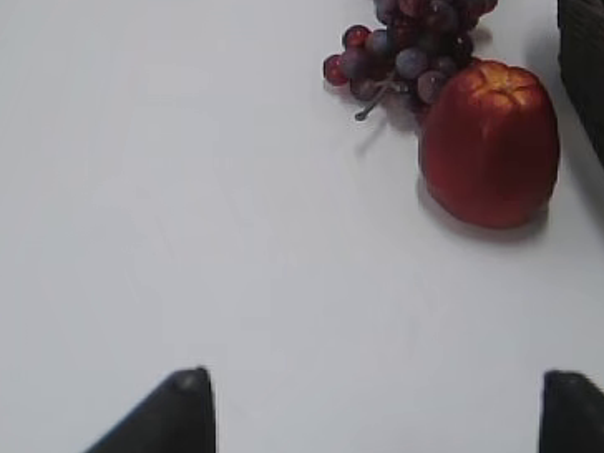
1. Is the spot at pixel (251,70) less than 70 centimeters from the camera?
yes
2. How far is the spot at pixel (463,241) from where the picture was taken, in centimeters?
43.5 centimeters
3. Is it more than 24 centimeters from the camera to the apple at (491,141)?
yes
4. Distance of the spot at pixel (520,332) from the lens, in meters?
0.401 meters
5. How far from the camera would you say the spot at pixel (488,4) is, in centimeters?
49.9 centimeters
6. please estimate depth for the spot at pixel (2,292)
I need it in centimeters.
39.1 centimeters
